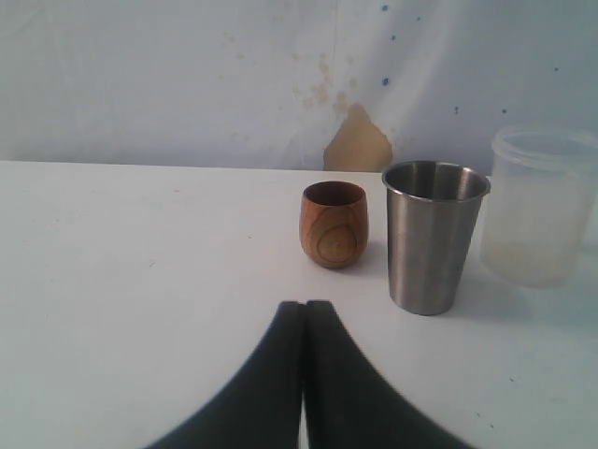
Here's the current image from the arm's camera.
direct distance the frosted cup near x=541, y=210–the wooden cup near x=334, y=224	19.2 centimetres.
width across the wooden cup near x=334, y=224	7.1 centimetres.
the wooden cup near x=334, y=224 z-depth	46.0 centimetres.
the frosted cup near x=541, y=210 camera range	42.9 centimetres.
